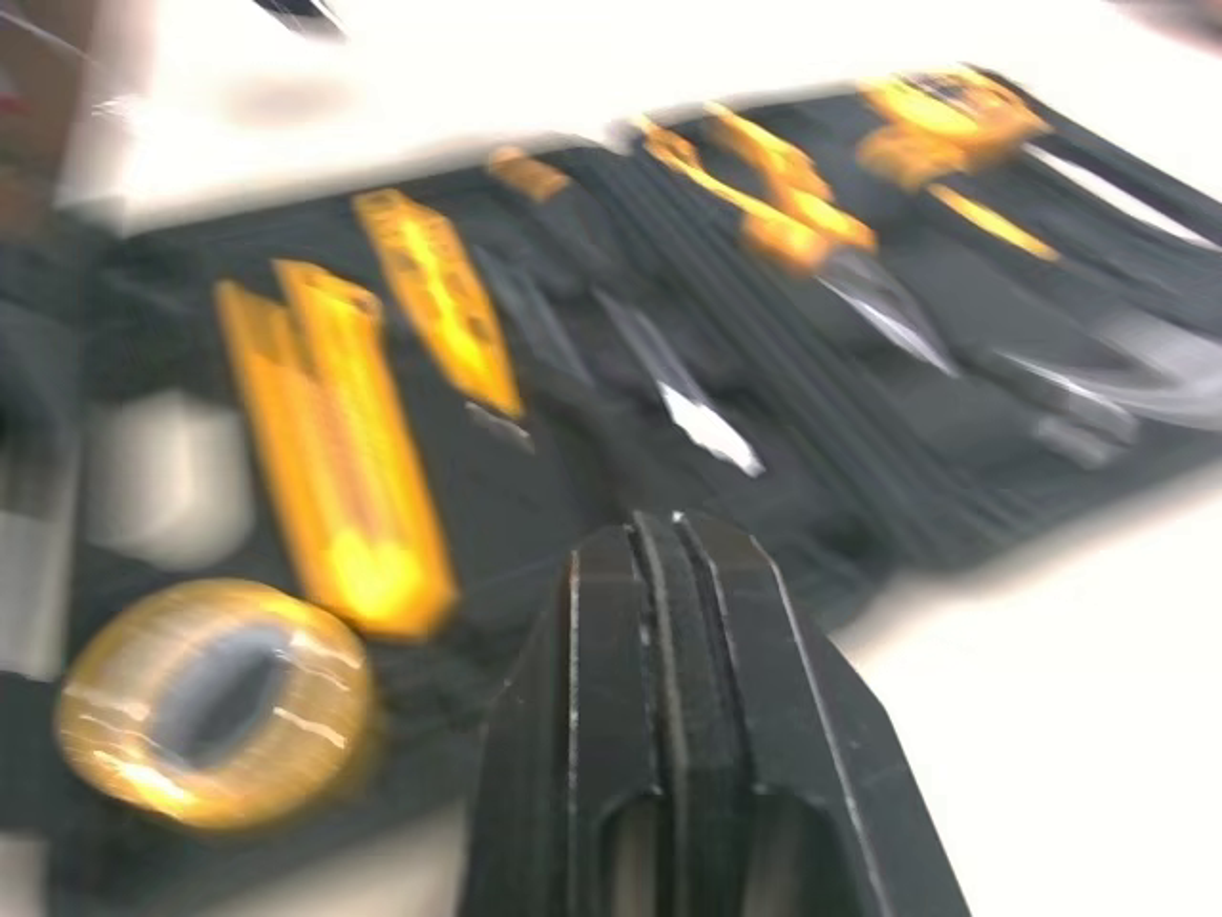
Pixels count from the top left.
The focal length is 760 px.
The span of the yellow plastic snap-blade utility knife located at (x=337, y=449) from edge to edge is 1.5 in.
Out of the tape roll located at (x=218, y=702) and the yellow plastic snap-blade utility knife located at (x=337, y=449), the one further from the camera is the yellow plastic snap-blade utility knife.
